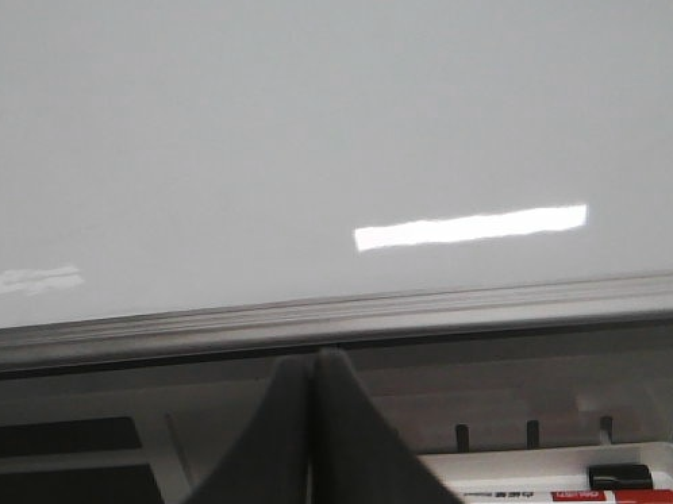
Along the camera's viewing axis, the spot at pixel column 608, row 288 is 11.8in out.
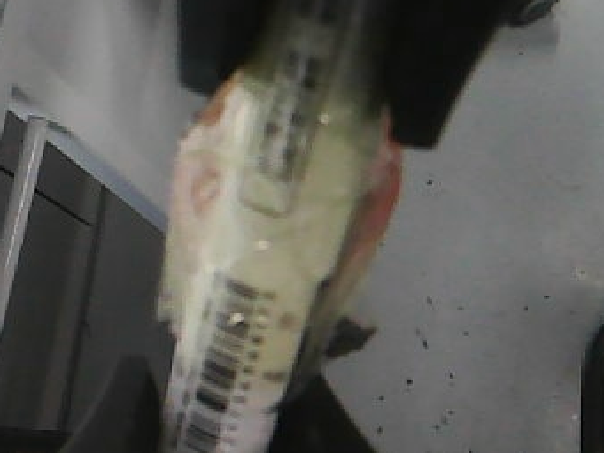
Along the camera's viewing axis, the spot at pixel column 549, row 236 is 41.7in out.
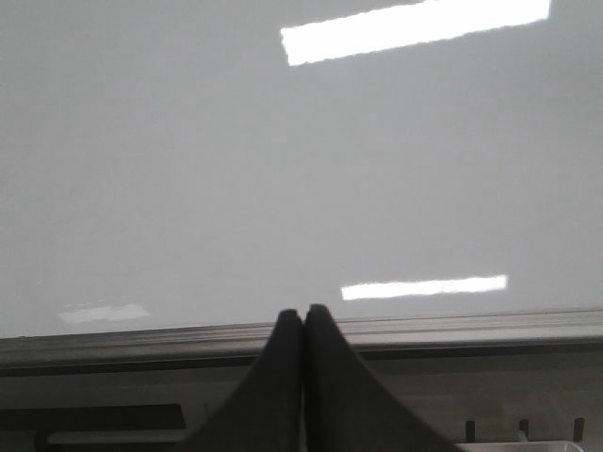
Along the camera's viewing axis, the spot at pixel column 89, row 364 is 13.0in out.
